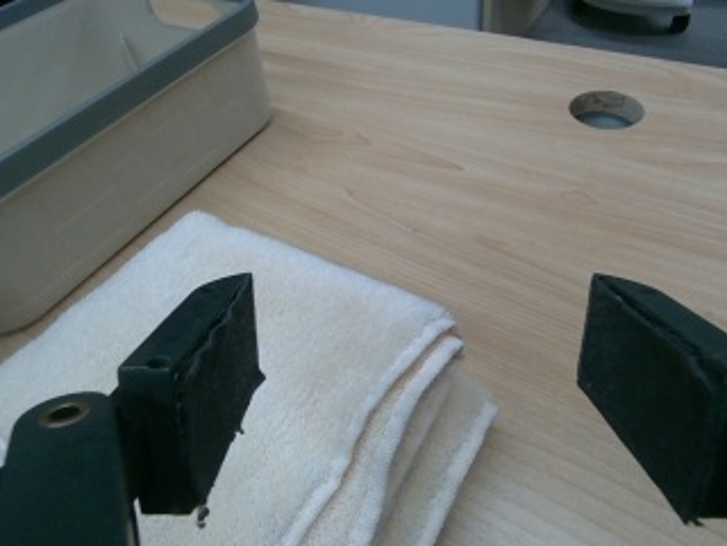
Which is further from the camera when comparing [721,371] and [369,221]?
[369,221]

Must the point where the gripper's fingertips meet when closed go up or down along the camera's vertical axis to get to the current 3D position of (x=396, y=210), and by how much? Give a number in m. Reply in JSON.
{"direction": "up", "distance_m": 0.044}

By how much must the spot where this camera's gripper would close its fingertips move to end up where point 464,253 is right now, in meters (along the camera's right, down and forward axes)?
(0.044, -0.017, 0.157)

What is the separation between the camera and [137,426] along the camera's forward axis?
0.066 meters

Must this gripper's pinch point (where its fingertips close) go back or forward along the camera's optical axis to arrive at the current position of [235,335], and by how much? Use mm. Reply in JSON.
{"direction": "back", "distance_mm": 27}

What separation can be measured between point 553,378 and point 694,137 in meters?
0.208

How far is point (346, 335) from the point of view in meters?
0.178

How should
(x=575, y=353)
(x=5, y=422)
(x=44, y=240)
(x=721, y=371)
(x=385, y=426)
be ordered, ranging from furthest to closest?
1. (x=44, y=240)
2. (x=575, y=353)
3. (x=5, y=422)
4. (x=385, y=426)
5. (x=721, y=371)

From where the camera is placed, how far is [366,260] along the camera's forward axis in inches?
10.82

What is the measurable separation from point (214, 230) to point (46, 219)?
0.337ft

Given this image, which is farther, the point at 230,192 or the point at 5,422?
the point at 230,192

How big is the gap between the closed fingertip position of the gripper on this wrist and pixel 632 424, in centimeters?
5.0

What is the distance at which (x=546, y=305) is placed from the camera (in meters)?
0.240

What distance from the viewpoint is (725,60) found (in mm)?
1379

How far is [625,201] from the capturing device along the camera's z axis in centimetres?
28.0

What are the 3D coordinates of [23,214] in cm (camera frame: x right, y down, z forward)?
(-16.5, -2.8, 24.3)

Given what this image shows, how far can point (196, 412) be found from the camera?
6.9cm

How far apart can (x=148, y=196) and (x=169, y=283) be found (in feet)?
0.416

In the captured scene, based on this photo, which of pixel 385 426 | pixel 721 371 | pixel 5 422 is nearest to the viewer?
pixel 721 371

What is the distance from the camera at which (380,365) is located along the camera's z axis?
0.167m

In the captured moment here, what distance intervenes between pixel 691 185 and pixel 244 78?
0.945 feet

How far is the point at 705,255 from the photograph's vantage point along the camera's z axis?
247 mm

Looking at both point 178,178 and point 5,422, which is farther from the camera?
point 178,178

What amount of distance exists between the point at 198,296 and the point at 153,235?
9.83 inches

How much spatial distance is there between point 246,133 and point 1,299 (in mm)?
183

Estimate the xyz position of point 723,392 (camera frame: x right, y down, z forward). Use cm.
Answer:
(4.6, 1.5, 6.1)

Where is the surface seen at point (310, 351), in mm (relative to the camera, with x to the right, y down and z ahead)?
(-19, 29, 181)
